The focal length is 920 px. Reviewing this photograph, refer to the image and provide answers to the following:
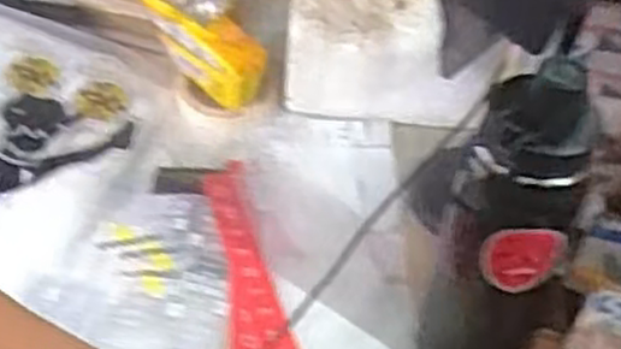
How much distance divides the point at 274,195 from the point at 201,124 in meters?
0.112

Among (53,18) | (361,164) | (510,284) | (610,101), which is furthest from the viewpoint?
(53,18)

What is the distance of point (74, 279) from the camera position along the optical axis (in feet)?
2.409

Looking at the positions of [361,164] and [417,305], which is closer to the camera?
[417,305]

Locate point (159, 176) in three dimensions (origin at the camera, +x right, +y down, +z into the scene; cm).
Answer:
(-13.4, 0.1, 81.6)

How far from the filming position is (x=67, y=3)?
0.959m

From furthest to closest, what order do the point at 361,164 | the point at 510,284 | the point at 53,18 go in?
1. the point at 53,18
2. the point at 361,164
3. the point at 510,284

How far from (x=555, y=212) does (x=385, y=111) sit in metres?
0.336

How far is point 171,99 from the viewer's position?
894mm

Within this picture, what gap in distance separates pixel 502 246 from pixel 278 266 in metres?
0.244

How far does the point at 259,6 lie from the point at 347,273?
14.21 inches

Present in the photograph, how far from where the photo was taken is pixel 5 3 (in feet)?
3.165

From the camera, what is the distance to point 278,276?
75.1cm

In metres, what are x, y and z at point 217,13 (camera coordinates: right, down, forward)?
(-0.091, -0.156, 0.889)

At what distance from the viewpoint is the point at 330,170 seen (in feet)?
2.785

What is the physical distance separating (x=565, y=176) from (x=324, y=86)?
15.34 inches

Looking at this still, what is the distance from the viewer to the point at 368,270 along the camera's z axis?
752mm

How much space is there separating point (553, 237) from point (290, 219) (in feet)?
0.952

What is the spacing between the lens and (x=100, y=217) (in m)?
0.783

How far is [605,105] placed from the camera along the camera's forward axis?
0.699m

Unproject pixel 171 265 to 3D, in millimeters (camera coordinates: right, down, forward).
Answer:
(-113, 73, 750)

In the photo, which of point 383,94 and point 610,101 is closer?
point 610,101

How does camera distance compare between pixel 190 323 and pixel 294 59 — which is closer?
pixel 190 323
